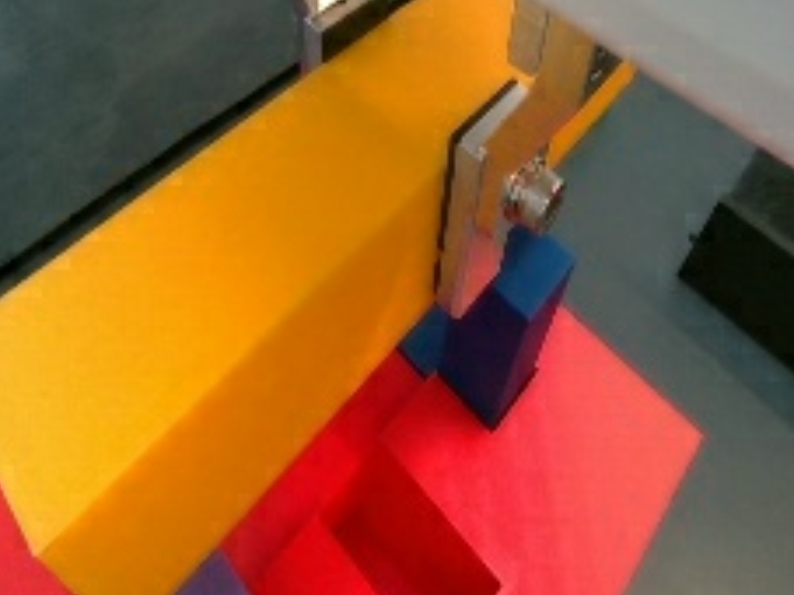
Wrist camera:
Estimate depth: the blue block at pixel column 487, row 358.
about 20.3 cm
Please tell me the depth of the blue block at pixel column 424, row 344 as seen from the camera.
about 25.2 cm
